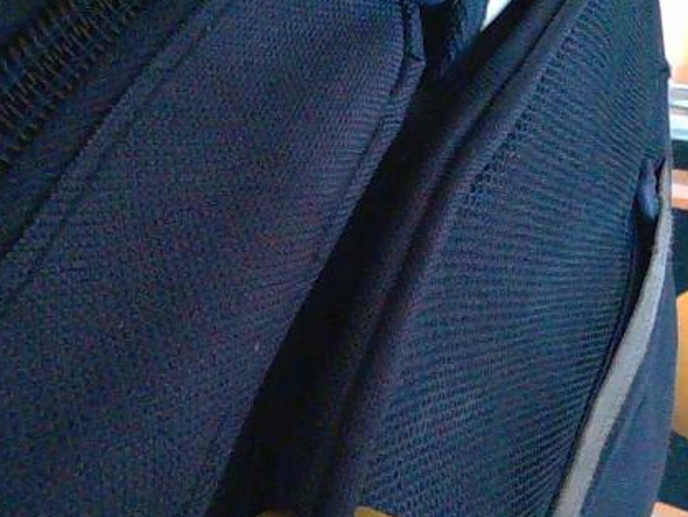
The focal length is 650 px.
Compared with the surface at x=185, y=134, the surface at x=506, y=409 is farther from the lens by 4 centimetres.
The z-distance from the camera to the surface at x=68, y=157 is 6 centimetres.
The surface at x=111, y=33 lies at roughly 7 centimetres from the camera.
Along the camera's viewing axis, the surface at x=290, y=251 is 8 centimetres out.
